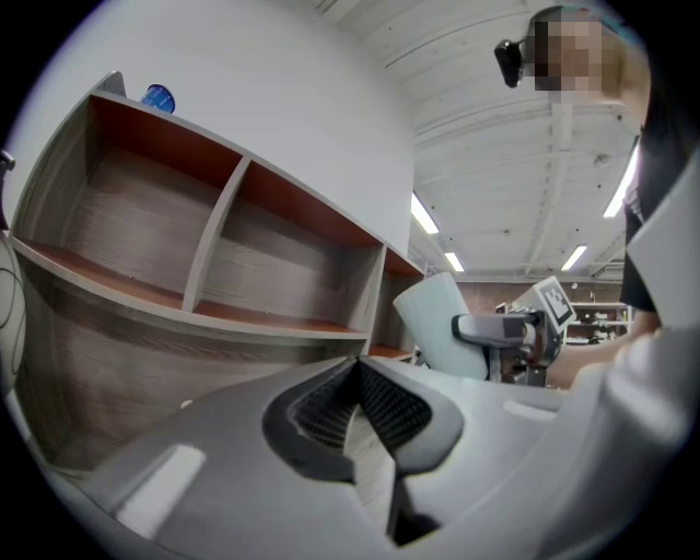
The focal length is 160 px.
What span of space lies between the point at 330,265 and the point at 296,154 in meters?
0.304

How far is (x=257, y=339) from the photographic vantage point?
0.961ft

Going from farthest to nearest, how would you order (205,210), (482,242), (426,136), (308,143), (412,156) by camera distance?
1. (482,242)
2. (426,136)
3. (412,156)
4. (308,143)
5. (205,210)

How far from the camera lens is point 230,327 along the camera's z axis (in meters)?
0.164

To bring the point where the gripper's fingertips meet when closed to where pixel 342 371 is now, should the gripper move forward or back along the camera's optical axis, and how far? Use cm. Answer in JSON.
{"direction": "back", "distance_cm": 2.0}

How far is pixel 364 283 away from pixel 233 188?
0.994 ft

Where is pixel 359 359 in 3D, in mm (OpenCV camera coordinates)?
(4, 54, 104)

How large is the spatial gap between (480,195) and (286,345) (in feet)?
9.047

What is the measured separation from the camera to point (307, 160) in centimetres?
37.4

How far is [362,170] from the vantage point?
0.519 meters

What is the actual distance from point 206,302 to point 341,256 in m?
0.330

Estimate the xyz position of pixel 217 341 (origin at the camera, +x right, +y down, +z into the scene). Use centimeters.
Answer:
(-24.7, 11.4, 24.0)

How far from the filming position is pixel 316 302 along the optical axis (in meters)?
0.395

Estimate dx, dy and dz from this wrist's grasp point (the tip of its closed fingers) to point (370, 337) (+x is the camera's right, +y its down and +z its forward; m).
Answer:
(0.029, 0.069, 0.225)

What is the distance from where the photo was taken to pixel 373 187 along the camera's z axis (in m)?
0.561

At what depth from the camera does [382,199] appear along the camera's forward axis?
1.955 ft

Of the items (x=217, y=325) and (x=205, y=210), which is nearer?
(x=217, y=325)

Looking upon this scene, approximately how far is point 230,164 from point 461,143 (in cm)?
210.1

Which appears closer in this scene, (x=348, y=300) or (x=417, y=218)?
(x=348, y=300)

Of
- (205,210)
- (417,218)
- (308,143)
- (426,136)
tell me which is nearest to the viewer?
(205,210)

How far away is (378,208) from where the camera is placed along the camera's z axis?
1.911ft

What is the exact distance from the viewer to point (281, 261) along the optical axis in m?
0.335

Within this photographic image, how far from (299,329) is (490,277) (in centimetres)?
561.7

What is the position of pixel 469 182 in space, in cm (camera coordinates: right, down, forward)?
(150.2, -125.3, 167.7)

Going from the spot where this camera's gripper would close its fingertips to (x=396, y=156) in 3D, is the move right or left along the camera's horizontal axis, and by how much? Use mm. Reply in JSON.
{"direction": "right", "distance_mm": 207}

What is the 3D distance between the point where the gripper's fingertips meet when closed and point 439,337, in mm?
78

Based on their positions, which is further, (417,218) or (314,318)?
(417,218)
